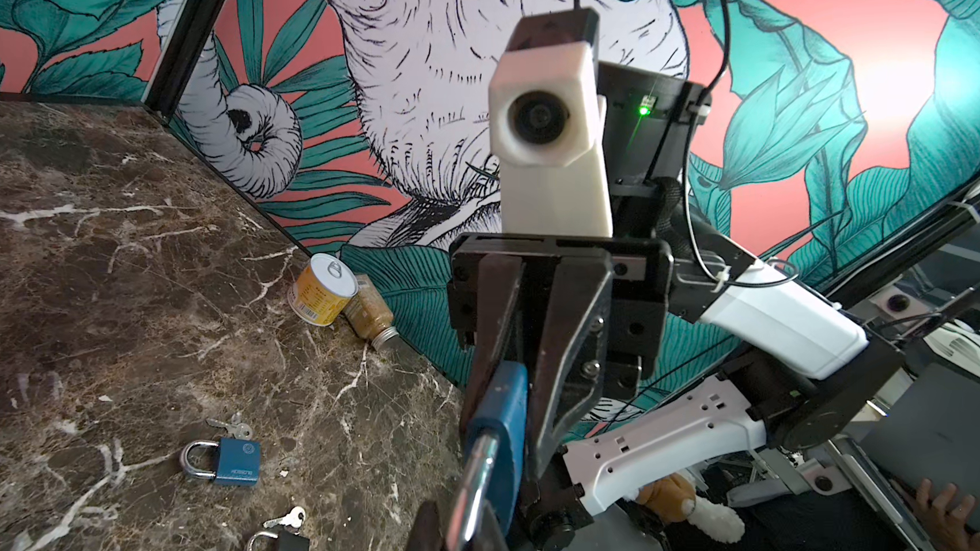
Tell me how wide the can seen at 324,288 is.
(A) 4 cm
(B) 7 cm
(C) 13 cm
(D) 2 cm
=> B
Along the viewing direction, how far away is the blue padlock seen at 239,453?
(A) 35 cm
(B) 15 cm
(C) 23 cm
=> A
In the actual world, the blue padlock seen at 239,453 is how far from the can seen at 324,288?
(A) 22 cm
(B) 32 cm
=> A
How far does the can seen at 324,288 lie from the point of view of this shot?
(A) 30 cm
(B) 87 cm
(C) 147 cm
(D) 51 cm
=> D
